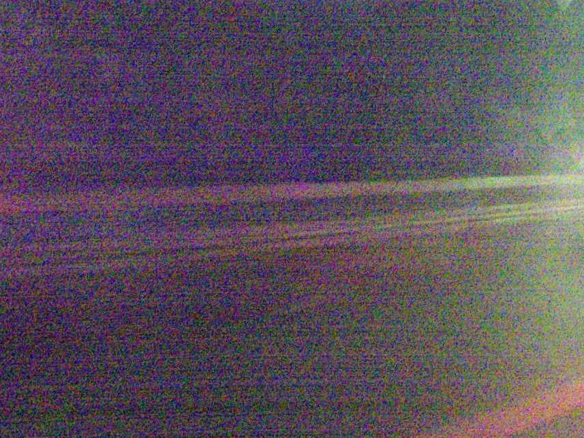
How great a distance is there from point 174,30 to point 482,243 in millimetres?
8978

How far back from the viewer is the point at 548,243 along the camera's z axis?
9.95 meters

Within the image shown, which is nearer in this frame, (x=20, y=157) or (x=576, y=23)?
(x=20, y=157)

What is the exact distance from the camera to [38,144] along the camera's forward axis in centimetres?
1358

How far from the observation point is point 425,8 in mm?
61180

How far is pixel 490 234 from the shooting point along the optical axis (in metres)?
9.92

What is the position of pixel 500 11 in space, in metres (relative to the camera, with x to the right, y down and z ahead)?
(18.28, -17.41, 56.30)

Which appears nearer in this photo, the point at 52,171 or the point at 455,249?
the point at 455,249

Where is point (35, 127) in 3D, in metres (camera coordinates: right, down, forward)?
(-4.66, -1.67, 13.13)

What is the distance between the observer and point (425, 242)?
9169mm

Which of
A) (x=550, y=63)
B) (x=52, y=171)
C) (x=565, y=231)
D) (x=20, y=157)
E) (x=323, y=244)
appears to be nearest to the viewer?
(x=323, y=244)

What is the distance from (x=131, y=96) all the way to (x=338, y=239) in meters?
9.26

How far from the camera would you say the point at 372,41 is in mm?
57452

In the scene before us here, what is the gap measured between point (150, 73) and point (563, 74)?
49.1 meters

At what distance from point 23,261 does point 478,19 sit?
224 feet

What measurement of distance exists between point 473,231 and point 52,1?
10463mm

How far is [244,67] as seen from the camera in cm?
1410

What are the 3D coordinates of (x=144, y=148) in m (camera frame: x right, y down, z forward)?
(-3.36, -1.60, 16.18)

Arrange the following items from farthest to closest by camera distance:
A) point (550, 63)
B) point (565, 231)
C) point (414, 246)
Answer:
point (550, 63)
point (565, 231)
point (414, 246)

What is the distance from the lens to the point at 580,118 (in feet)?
75.0

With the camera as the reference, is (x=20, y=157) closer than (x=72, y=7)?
Yes

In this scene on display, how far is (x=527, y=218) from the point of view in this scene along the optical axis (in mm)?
10204

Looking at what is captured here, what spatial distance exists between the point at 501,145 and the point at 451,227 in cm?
1147
